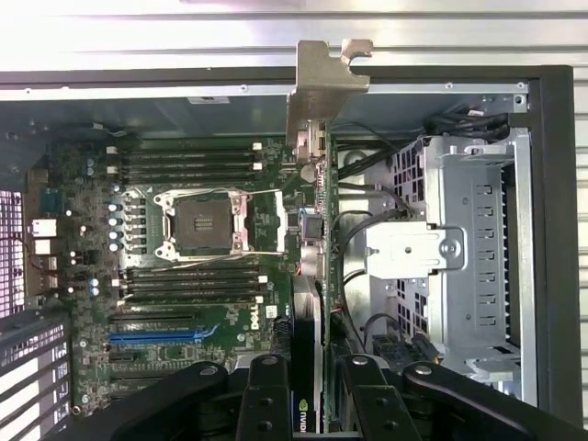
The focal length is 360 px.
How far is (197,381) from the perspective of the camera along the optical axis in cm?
9.3

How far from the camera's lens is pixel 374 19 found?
1.360 feet

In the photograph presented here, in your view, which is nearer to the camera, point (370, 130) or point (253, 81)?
point (253, 81)

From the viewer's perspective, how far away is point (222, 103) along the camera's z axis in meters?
0.280

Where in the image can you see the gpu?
(317, 230)

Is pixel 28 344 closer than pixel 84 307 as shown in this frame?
Yes

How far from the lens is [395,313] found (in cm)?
39.8

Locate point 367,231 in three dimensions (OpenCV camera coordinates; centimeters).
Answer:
(6.3, 0.5, 30.7)

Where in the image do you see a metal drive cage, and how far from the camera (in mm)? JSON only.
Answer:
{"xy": [478, 249], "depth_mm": 311}

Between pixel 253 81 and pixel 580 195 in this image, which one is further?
pixel 580 195

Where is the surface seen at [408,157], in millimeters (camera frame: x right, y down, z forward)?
(112, -65, 351)

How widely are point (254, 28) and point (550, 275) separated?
0.374m

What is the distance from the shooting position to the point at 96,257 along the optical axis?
14.83 inches

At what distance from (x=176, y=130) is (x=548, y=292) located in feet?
1.108

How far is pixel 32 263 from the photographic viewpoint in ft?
1.143

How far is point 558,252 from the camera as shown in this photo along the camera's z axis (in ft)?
0.802

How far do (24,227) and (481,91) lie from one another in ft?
1.334

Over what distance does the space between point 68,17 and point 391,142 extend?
383mm

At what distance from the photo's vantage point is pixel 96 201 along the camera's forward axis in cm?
37.7

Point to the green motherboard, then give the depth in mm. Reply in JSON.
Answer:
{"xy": [184, 286], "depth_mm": 378}
